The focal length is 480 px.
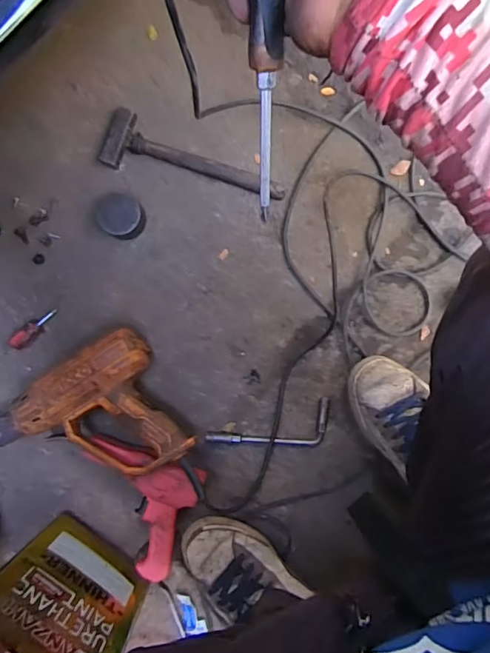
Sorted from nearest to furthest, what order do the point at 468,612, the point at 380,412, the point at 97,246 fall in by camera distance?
the point at 468,612 → the point at 380,412 → the point at 97,246

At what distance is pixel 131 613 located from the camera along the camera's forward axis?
0.586 m

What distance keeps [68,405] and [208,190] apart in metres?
0.349

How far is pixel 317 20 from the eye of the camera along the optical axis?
0.714 ft

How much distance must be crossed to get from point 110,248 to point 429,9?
1.821ft

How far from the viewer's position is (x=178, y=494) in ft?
2.059

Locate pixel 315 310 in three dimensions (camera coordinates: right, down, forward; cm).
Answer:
(10.0, -2.2, 67.2)

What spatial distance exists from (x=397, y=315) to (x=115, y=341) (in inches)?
15.30

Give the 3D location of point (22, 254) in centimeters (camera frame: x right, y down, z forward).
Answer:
(-31.9, -10.4, 68.4)

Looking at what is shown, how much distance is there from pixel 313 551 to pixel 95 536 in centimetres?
31.3

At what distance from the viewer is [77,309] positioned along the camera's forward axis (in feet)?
2.222

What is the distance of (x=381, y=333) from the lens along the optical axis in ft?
2.212

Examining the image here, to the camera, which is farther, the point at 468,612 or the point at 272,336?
the point at 272,336

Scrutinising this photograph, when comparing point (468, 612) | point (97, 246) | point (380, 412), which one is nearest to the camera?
point (468, 612)

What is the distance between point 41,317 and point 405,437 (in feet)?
1.704

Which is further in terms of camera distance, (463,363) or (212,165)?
(212,165)

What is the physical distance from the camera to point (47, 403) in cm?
62.0

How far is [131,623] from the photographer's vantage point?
0.578m

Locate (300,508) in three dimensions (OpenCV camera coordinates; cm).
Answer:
(7.8, 25.6, 67.2)

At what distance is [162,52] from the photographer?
2.233ft

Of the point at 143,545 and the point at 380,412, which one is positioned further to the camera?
the point at 143,545

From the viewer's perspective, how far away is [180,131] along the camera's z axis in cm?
69.0

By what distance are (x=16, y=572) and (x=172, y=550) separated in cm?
21.3
